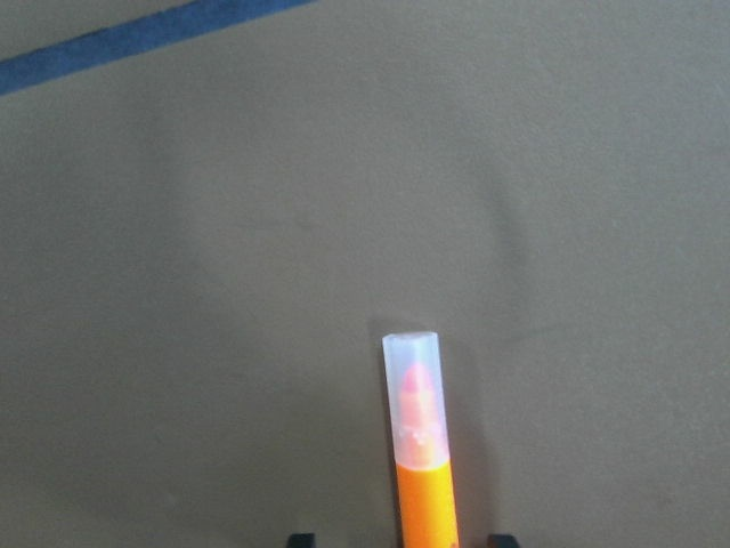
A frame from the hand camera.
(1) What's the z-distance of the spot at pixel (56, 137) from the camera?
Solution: About 163 mm.
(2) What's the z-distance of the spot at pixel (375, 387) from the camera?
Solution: About 158 mm.
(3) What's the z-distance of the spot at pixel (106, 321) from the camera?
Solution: About 164 mm.
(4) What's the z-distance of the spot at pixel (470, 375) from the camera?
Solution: About 156 mm.
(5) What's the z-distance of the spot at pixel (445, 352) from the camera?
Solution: About 156 mm.
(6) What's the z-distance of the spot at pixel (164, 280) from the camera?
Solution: About 162 mm.
